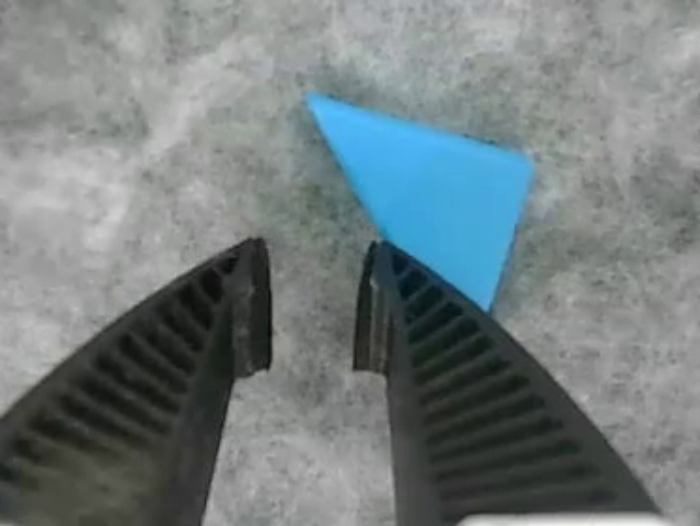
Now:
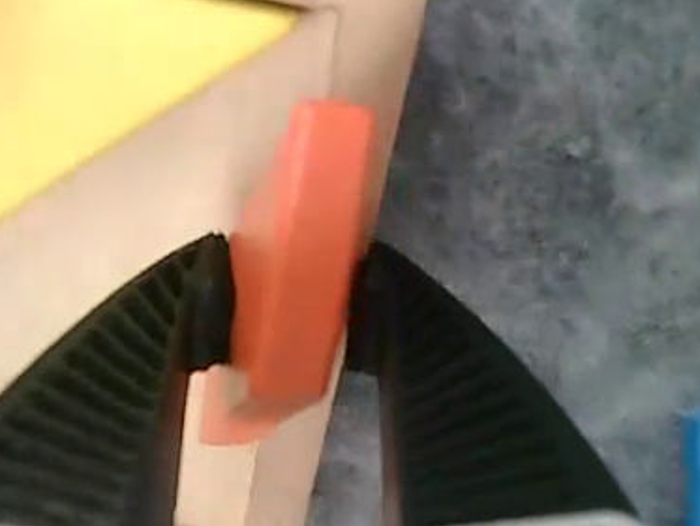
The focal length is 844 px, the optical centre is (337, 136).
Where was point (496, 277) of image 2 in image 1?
[5, 15]
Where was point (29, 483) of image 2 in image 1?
on the gripper
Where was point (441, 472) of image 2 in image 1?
on the gripper
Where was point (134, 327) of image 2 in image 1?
on the gripper
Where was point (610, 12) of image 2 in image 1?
out of view
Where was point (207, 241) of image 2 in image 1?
out of view
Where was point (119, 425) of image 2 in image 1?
on the gripper
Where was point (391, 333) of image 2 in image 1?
on the gripper
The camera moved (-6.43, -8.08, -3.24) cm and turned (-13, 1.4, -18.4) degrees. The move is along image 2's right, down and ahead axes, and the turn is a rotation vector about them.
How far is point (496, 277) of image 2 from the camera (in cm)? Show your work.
Match in image 1: (5, 15)
Lens distortion: small
Corrected for the turn = (5, 15) rotated by (13, -1.4, 18.4) degrees = (47, -304)
Disparity in y = -304 − 277 = -581 px
Pixels from centre = -304 − 136 = -440 px
Depth = (focal length × move down − pixels from centre × move ahead) ÷ disparity = (844 × (-8.08) − (-440) × (-3.24)) ÷ (-581) = (-6819.52 − 1425.6) ÷ (-581) = -8245.12 ÷ (-581) = 14.2 cm
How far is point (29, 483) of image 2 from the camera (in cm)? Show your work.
Match in image 1: it moves with the camera, so can't triangulate
Estimated depth ≈ 8.1 cm
